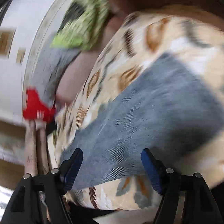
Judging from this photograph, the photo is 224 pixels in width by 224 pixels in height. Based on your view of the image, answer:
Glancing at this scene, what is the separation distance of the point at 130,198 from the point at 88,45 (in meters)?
0.680

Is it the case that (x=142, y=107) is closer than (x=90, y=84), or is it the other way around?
(x=142, y=107)

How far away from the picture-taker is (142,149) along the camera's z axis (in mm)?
158

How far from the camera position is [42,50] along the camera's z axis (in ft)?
2.064

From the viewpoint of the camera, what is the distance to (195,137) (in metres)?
0.096

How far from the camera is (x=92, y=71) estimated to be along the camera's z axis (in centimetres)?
57.6

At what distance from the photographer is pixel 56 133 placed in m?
0.821

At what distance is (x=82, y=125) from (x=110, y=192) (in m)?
0.296

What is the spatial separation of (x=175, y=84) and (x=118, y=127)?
14.1 centimetres

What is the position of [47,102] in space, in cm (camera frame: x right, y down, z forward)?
(-57.0, -9.0, 81.0)

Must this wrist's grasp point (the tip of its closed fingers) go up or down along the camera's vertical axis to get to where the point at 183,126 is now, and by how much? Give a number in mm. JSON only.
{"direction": "up", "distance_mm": 31}

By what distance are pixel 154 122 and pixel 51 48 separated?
0.801m

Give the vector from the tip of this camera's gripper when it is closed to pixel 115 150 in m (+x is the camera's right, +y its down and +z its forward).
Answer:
(0.008, 0.031, 0.083)

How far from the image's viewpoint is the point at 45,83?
2.252ft

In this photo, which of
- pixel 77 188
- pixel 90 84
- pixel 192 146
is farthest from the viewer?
pixel 90 84

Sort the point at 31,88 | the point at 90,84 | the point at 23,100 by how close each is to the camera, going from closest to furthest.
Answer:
the point at 90,84 < the point at 31,88 < the point at 23,100

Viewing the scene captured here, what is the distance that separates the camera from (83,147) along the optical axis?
13.24 inches

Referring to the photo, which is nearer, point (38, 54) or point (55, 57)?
point (55, 57)

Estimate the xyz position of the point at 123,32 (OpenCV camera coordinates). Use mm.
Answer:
(53, -384, 402)

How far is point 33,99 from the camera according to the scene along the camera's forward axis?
2.529 feet

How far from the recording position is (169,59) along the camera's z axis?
0.157 meters

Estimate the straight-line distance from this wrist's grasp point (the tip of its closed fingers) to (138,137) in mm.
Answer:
65

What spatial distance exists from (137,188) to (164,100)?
0.510 ft

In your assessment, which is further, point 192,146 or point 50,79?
point 50,79

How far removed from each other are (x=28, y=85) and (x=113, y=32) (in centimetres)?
102.0

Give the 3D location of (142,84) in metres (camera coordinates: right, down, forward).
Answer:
(0.059, -0.055, 0.198)

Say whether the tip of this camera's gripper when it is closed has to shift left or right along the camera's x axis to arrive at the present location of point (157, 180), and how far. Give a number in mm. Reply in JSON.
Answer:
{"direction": "right", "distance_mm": 36}
